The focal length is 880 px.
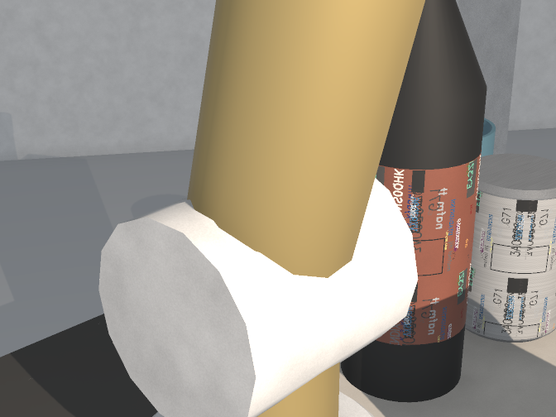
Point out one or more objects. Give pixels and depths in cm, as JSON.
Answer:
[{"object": "can", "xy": [520, 246], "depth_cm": 56.3}]

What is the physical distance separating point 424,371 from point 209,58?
0.875 feet

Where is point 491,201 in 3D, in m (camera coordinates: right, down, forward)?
(0.134, -0.004, 0.559)

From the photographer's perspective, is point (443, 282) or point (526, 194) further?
point (526, 194)

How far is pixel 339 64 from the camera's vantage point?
306mm

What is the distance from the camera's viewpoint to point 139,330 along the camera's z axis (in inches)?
15.30

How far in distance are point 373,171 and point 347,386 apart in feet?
0.768

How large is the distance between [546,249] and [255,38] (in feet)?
1.063

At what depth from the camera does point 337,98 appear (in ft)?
1.029

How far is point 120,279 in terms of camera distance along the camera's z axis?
387 mm

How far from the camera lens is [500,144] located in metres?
2.783

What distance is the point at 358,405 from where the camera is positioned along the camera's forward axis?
47.4 cm

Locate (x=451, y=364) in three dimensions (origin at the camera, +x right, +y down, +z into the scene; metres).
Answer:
(0.104, 0.094, 0.536)

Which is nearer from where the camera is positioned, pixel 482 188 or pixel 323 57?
pixel 323 57

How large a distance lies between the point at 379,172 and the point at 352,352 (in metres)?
0.118

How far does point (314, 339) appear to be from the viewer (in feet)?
1.192

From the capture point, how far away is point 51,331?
89.11 inches

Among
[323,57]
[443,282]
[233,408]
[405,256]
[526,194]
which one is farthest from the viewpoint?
[526,194]
